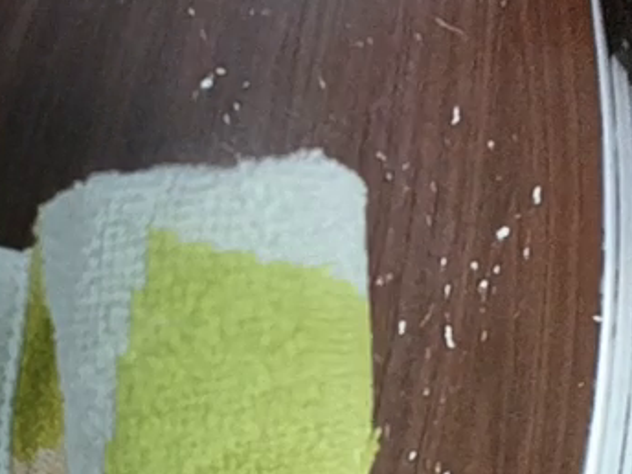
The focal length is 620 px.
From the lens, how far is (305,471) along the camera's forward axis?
6.7 cm

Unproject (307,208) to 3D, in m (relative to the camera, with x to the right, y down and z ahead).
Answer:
(-0.001, -0.003, 0.070)

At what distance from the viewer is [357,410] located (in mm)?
70

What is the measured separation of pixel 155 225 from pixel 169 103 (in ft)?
0.203

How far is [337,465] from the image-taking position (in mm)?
68

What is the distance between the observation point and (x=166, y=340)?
0.209 ft

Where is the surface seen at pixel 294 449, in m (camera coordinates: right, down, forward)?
(-0.002, 0.024, 0.066)

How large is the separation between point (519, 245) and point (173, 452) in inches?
6.59

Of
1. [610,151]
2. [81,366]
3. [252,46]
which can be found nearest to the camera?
[81,366]

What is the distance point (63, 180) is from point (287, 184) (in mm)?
52

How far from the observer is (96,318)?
63mm

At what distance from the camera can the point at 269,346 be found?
66 mm

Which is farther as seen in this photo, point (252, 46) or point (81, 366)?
point (252, 46)

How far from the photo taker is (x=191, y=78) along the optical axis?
0.124 meters

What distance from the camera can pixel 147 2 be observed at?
12.0 cm

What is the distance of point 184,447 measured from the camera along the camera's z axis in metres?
0.063

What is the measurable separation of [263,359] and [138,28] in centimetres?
8.1

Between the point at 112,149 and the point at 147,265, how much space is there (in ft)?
0.175

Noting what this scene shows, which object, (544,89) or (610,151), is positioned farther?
(610,151)

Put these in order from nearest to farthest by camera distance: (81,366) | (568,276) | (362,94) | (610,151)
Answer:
(81,366) → (362,94) → (568,276) → (610,151)

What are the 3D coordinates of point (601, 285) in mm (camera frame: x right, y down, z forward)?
(127, 19, 255)

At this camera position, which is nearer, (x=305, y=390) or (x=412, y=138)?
(x=305, y=390)

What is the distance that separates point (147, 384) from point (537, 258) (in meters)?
0.181
